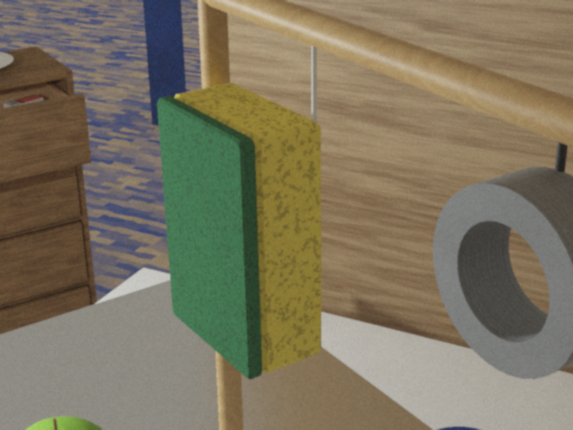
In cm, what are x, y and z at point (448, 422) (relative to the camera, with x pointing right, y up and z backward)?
(13.0, -16.6, -80.5)

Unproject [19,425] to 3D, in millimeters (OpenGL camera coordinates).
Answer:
(-216, -170, -807)

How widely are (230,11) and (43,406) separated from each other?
550mm

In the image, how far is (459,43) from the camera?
1.006m

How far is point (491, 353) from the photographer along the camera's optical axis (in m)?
0.264

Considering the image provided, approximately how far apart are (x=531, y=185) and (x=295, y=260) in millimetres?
129

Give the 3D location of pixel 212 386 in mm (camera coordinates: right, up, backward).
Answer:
(-63, -146, -853)

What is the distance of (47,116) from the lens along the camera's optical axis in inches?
71.18

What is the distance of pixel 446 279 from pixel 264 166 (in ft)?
0.290

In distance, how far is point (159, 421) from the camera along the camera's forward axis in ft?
2.657

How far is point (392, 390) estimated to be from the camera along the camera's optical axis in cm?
84.6

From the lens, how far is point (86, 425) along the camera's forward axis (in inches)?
27.06

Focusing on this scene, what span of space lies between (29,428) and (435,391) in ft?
1.115

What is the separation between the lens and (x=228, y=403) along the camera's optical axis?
18.12 inches

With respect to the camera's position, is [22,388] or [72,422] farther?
[22,388]

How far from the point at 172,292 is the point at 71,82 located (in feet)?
5.213

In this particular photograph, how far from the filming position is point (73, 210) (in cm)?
201.5

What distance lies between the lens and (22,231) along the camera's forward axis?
1.985m

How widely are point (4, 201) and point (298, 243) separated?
1665mm
